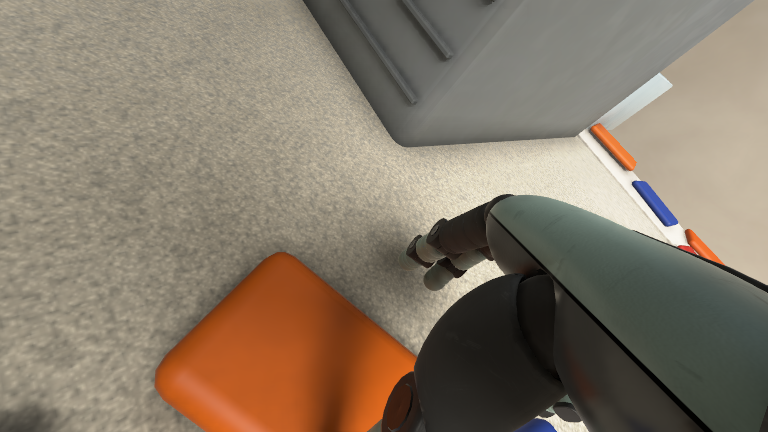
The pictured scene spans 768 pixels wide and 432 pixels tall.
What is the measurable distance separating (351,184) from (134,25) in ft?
0.636

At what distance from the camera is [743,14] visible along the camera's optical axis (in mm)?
1330

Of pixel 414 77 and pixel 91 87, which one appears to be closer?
pixel 91 87

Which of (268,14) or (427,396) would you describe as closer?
(427,396)

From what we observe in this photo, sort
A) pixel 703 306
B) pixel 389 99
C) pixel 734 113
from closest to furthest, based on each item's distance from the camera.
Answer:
pixel 703 306
pixel 389 99
pixel 734 113

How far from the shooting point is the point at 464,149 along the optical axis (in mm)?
413

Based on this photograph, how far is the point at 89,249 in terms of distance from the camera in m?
0.153

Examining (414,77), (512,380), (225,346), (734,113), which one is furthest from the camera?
(734,113)

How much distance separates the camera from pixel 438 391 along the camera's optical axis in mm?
78

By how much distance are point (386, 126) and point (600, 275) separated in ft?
0.988

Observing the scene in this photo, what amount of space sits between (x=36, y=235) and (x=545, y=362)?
0.666 feet

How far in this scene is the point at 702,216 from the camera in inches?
60.02

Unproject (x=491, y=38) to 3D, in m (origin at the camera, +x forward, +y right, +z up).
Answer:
(0.257, 0.084, 0.138)

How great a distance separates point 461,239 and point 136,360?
0.149 metres

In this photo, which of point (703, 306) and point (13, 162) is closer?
point (703, 306)

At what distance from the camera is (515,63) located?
0.307m

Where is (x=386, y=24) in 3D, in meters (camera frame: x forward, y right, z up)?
(0.317, 0.002, 0.184)

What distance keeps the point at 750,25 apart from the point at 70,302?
2.147 m

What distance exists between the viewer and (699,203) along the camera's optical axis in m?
1.524

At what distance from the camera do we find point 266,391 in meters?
0.138

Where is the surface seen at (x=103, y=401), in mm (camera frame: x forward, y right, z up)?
(129, -110, -72)

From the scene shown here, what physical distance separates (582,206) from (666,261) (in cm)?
53.9

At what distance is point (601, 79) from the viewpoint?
0.478 m
